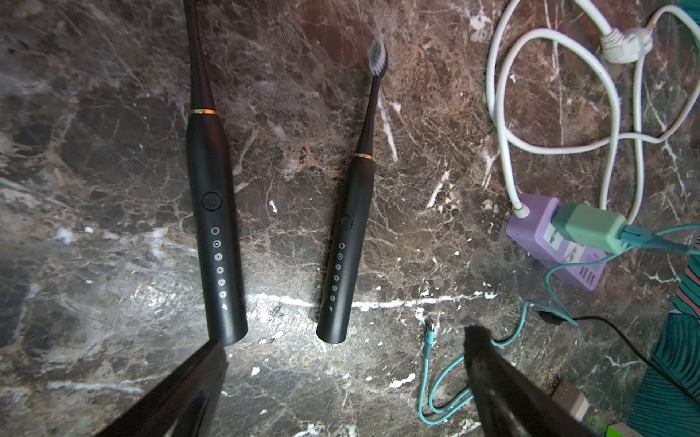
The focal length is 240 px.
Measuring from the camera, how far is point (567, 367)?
15.02 inches

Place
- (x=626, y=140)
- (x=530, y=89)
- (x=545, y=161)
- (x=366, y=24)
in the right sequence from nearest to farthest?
(x=366, y=24) → (x=530, y=89) → (x=545, y=161) → (x=626, y=140)

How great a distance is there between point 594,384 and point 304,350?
545 mm

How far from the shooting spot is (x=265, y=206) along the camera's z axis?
0.18m

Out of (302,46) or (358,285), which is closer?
(302,46)

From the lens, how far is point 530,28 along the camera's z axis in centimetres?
24.7

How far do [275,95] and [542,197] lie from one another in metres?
0.28

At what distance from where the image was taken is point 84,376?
0.15m

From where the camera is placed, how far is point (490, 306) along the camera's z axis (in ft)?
0.95

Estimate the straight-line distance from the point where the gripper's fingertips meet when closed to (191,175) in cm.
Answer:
12.1

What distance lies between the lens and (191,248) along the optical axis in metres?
0.16

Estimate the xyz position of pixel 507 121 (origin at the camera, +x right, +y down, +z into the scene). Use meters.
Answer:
(0.170, -0.088, 0.255)

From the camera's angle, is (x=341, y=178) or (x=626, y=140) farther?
(x=626, y=140)

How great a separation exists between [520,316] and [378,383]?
20.8 centimetres

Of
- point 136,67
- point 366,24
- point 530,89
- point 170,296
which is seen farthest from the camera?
point 530,89

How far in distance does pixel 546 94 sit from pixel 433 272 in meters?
0.23

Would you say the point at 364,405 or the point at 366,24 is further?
the point at 364,405

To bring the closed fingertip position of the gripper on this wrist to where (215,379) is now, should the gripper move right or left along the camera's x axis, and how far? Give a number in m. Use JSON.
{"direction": "left", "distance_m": 0.046}

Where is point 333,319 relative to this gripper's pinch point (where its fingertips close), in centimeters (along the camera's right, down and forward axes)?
(-0.8, 2.5, 9.0)

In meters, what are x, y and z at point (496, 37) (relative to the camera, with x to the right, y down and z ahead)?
(0.141, -0.151, 0.226)

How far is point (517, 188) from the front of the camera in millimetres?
276

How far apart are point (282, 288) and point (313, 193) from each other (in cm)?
7.3

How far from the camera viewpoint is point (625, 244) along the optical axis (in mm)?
222

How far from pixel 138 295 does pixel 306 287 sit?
109 millimetres

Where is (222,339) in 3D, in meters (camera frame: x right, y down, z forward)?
(-0.077, 0.076, 0.156)

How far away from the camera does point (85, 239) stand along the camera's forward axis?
0.14 metres

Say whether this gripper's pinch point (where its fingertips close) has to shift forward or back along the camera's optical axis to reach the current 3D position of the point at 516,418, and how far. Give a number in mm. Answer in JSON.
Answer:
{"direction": "back", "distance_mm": 27}
